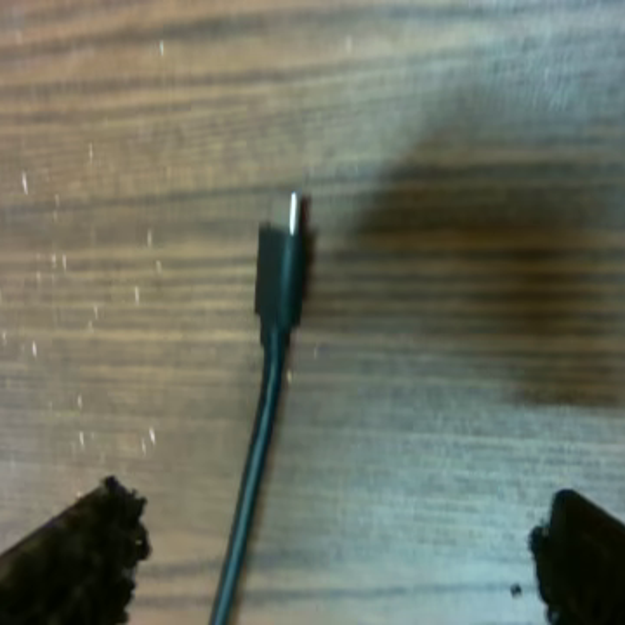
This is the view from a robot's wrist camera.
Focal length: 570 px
alignment offset from the gripper's centerline to the connector at (x=282, y=242)	Left 1.5 centimeters, then up 3.4 centimeters.
